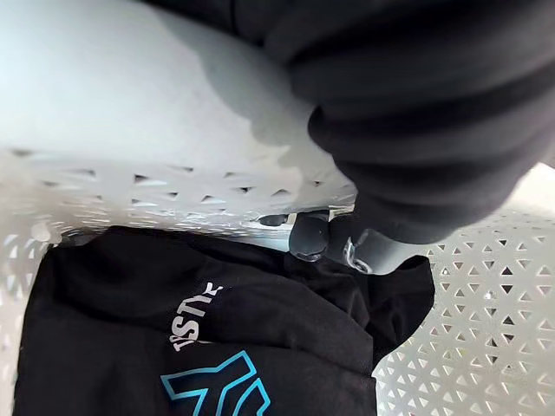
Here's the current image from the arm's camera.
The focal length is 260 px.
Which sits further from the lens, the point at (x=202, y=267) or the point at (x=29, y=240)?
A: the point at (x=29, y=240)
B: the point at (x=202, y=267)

B: the point at (x=202, y=267)

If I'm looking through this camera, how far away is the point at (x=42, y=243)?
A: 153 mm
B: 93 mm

A: 153 mm

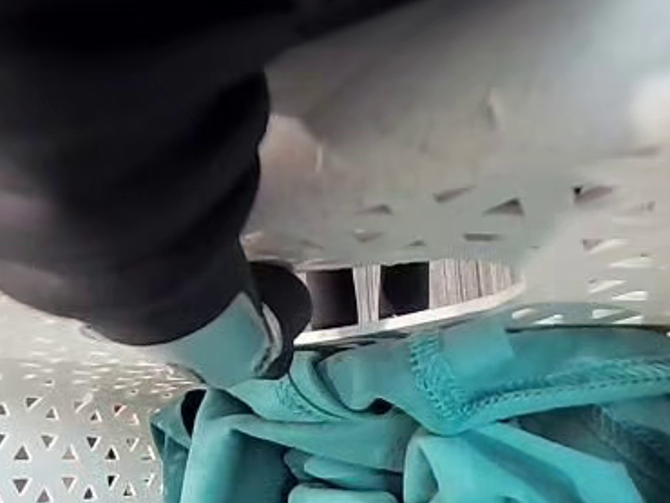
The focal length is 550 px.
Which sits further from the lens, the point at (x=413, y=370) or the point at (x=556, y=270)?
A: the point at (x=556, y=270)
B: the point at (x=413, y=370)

B: the point at (x=413, y=370)

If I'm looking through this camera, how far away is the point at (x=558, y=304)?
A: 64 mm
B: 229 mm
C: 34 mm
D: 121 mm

D: 121 mm

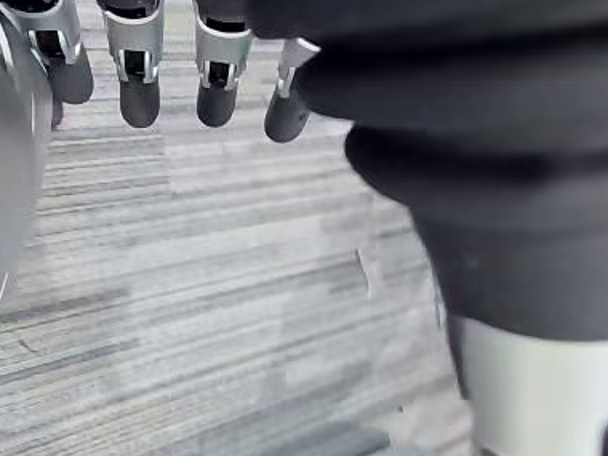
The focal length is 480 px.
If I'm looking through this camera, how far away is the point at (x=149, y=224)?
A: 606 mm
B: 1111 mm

A: 606 mm

